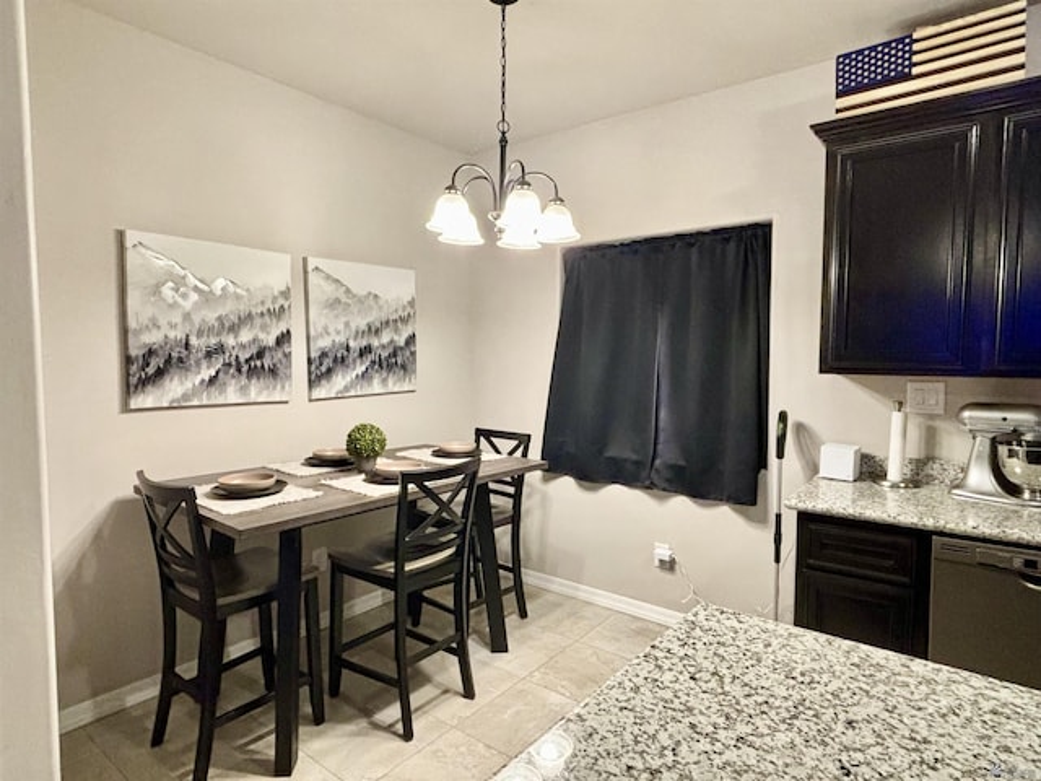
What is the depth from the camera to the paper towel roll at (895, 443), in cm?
239.8
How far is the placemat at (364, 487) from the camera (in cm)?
246.9
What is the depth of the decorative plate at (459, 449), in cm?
310.4
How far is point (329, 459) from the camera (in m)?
2.885
